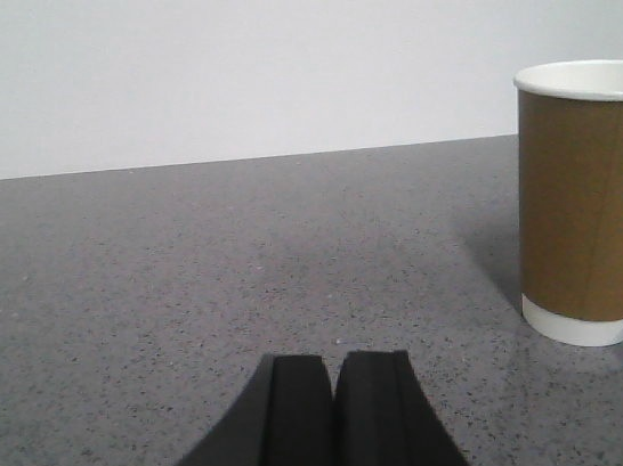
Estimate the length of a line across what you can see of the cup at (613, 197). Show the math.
Real size ≈ 14.9 cm
Endpoints: (613, 60), (613, 343)
Size in pixels = 343 - 60 = 283 px
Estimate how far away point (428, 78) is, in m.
0.638
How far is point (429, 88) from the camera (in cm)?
64.3
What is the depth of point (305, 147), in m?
0.657
